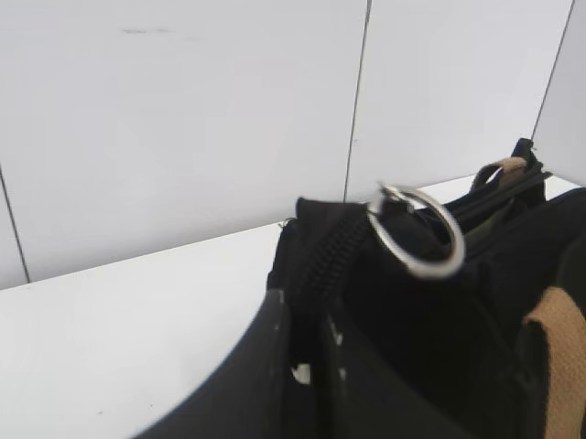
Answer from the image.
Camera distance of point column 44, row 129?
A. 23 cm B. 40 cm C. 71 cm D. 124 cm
B

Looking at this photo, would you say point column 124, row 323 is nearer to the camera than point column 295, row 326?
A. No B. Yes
A

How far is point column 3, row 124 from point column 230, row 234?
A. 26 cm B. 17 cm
A

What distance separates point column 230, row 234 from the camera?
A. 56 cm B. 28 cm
A

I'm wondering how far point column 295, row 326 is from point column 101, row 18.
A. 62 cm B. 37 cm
B

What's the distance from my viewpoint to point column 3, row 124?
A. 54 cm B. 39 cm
B

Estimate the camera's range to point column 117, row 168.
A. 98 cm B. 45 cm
B

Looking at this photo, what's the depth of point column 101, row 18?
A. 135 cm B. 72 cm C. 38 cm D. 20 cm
C

